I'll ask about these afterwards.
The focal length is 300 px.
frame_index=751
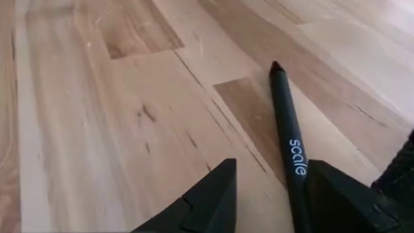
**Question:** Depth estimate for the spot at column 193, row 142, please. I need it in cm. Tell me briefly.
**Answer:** The spot at column 193, row 142 sits about 13.2 cm away.

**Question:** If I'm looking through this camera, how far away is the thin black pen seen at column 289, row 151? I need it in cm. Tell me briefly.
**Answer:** The thin black pen seen at column 289, row 151 sits about 12.4 cm away.

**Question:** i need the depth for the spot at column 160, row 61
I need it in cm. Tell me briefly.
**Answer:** It's about 17.7 cm away.

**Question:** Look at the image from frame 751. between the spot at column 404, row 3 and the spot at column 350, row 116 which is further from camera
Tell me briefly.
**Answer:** The farther one is the spot at column 404, row 3.

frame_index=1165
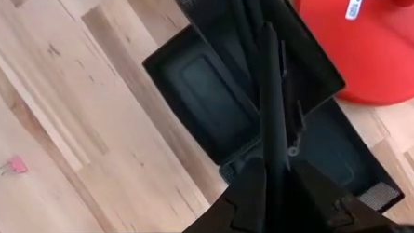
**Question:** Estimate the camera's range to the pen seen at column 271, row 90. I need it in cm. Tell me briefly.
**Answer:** It's roughly 10.8 cm from the lens.

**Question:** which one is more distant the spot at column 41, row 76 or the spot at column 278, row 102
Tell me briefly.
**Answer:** It's the spot at column 41, row 76.

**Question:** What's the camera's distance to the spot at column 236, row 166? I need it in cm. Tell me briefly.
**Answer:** About 23.5 cm.

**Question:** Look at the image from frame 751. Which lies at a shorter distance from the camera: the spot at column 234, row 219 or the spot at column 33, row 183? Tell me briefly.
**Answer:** I'd say the spot at column 234, row 219.

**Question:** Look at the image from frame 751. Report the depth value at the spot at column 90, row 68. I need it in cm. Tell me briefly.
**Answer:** About 16.8 cm from the camera.

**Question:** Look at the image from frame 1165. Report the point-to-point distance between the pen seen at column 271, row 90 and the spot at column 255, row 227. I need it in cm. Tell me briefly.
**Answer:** It's about 6.0 cm.

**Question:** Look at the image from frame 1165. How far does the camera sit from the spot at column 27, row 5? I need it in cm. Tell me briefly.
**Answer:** Roughly 29.5 cm.

